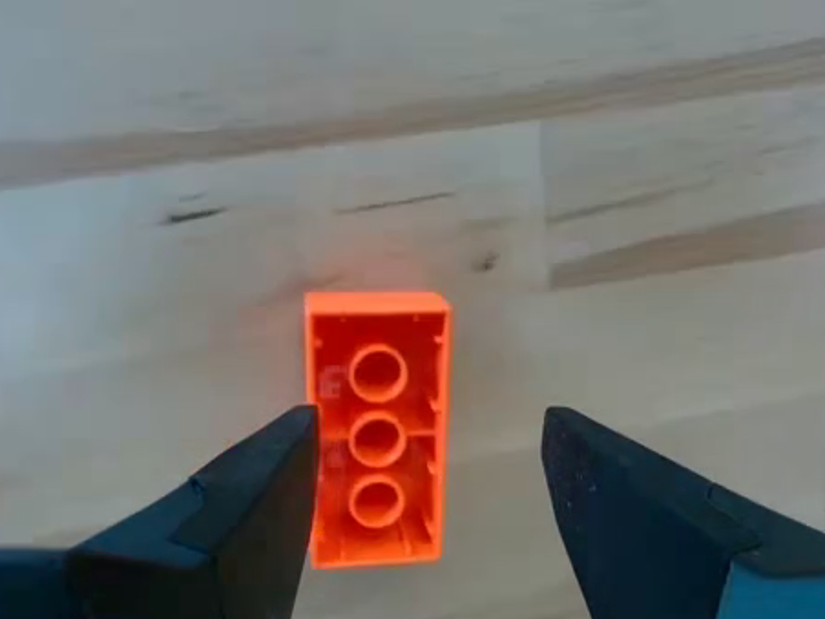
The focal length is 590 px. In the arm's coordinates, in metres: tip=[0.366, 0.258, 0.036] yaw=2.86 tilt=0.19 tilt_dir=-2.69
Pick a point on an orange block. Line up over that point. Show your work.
Orange block: pixel (376, 331)
Where the gripper would land: (423, 404)
Offset right in the image ≈ -0.010 m
Offset up in the image ≈ 0.016 m
Image right, in the arm's axes = (cos(yaw), sin(yaw)) = (cos(2.86), sin(2.86)) = (-0.961, 0.278)
Image up, in the arm's axes = (-sin(yaw), cos(yaw)) = (-0.278, -0.961)
Move = offset right × image right + offset up × image up = -0.010 × (-0.961, 0.278) + 0.016 × (-0.278, -0.961) = (0.005, -0.018) m
Goal = tip + move = (0.366, 0.258) + (0.005, -0.018) = (0.371, 0.240) m
Length of the move = √(0.005² + (-0.018)²) = 0.019 m
Lined up already (within 0.02 m)? 0.019 < 0.02, so yes
